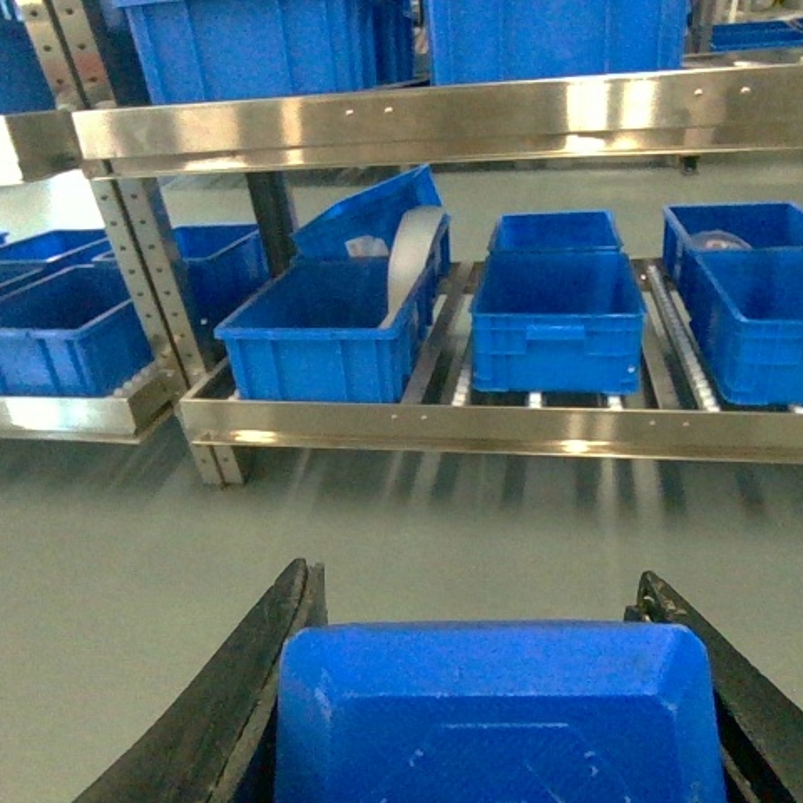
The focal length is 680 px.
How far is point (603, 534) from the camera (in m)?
1.469
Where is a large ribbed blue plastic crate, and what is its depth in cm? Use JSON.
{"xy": [66, 335], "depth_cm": 137.7}
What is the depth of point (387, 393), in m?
1.285
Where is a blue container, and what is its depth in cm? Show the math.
Location: (460, 711)
Edges: (278, 712), (713, 712)
Size in the image = 713 − 278 = 435 px
Actual size ≈ 4.2 cm
Distance = focal length × actual size / size in the image = 680 × 4.2 / 435 = 6.6 cm
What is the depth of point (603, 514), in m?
1.516
